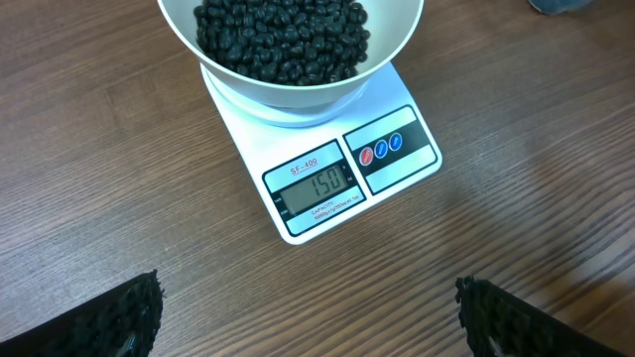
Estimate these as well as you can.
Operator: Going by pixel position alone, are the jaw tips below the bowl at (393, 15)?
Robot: Yes.
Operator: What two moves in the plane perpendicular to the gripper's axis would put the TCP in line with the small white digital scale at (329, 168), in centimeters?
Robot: 0.9 cm to the right; 3.3 cm down.
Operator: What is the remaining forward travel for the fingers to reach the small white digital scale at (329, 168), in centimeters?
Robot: 16.4 cm.
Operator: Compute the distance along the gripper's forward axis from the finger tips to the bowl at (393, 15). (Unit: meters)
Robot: 0.191 m.
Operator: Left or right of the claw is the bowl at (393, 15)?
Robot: Right.
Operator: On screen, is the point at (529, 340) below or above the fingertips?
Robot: Below.
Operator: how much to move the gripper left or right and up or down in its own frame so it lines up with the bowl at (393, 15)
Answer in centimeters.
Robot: 5.4 cm to the right; 7.7 cm up.
